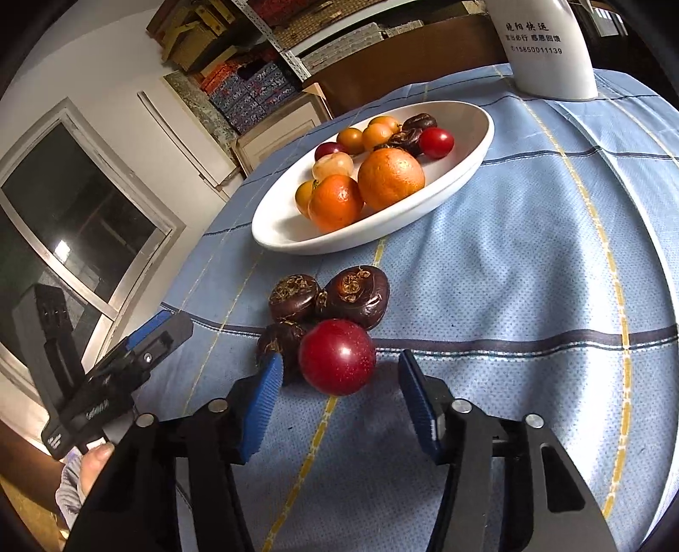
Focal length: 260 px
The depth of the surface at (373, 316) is 13.8 centimeters.
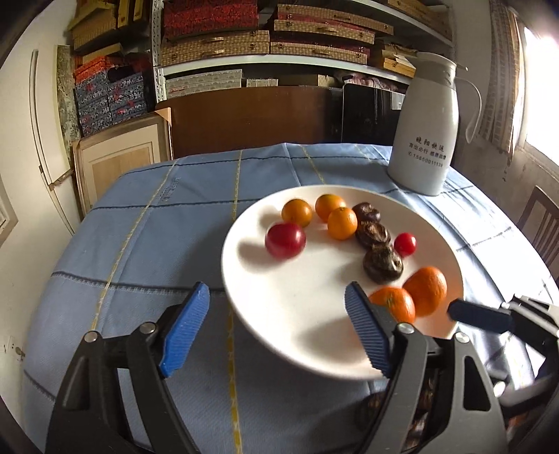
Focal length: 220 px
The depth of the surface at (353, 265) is 21.8 centimeters.
